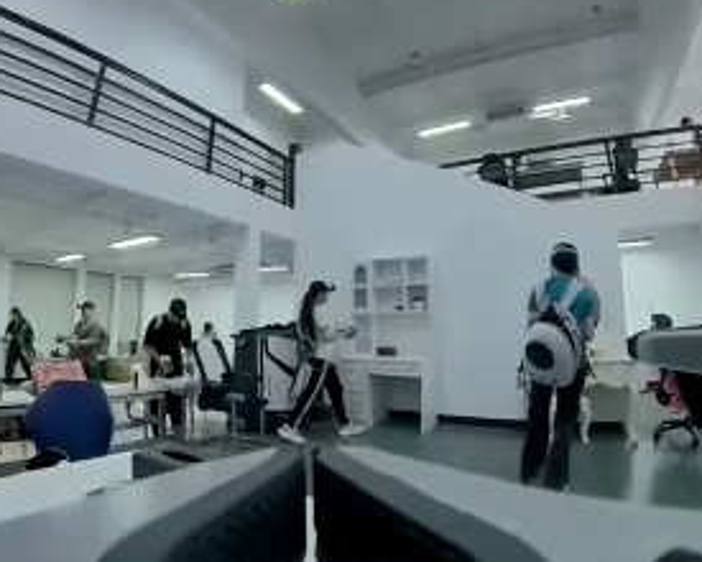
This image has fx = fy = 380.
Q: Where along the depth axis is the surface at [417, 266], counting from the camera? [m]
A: 4.506 metres
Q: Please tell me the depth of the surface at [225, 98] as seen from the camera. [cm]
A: 472.2 centimetres
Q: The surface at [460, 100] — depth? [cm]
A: 834.7 centimetres
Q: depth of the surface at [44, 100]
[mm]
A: 2596 millimetres
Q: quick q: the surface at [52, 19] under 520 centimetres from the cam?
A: Yep
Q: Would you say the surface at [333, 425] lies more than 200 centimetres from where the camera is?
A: Yep
